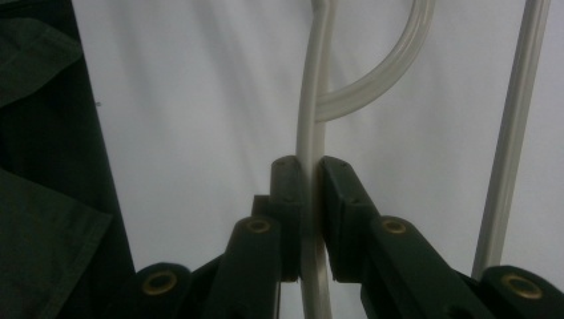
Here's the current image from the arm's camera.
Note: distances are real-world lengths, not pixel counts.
Q1. How far do you reckon the point at x=523, y=186 is from the point at x=198, y=253? Round it.
A1. 8 inches

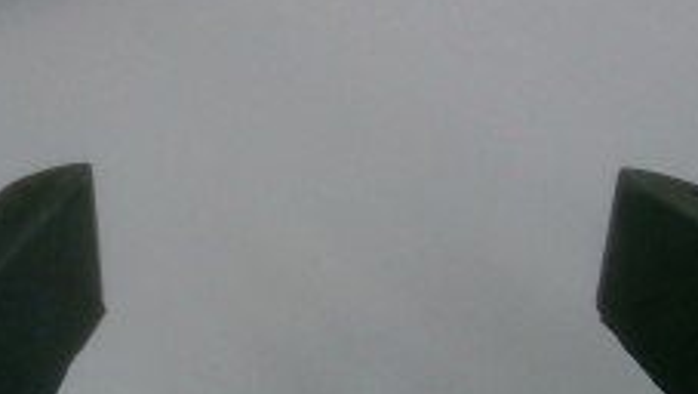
Q2. How far do you reckon the point at x=182, y=158 is from the point at x=299, y=324? Round it.
A2. 3 inches

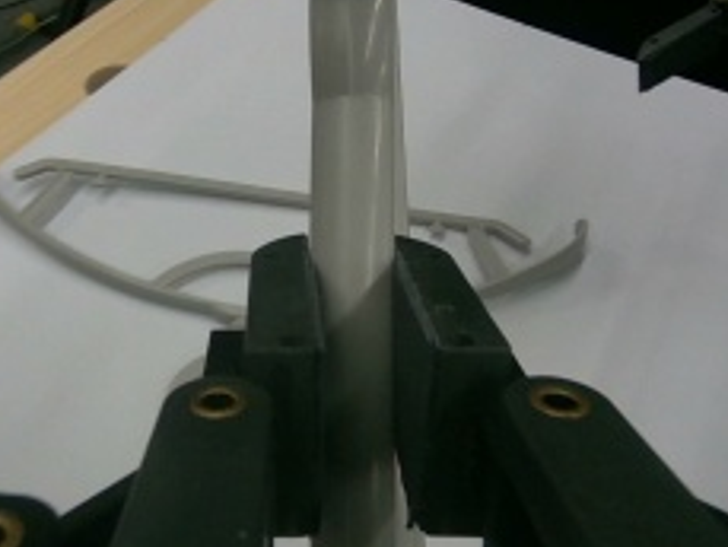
Q3. How far do you reckon the point at x=329, y=415 is from the point at x=491, y=443? Round it.
A3. 1 inch

